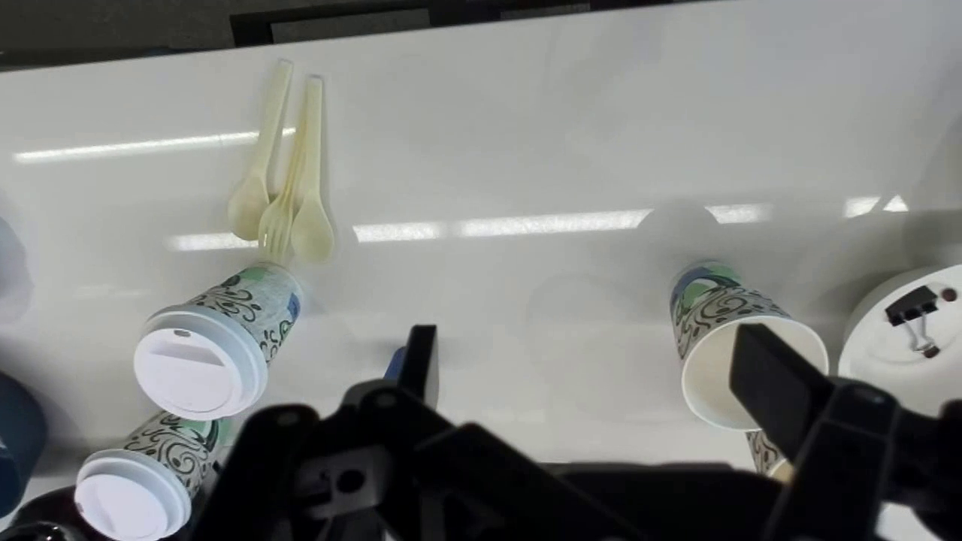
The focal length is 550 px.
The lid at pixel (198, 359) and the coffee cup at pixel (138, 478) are 143 mm apart.
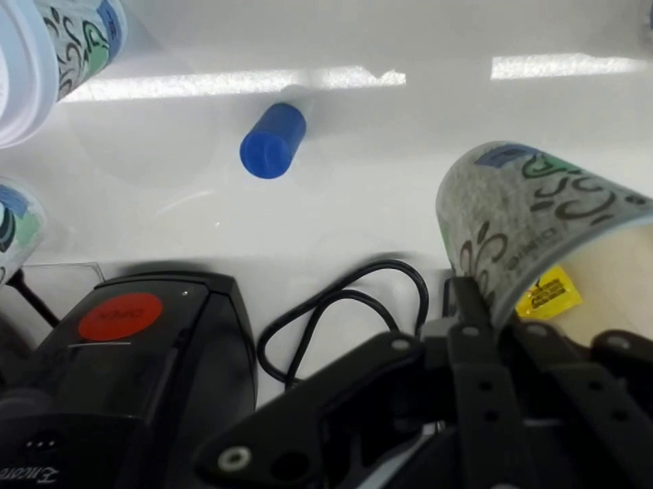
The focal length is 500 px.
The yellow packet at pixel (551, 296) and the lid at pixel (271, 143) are 172 mm apart.
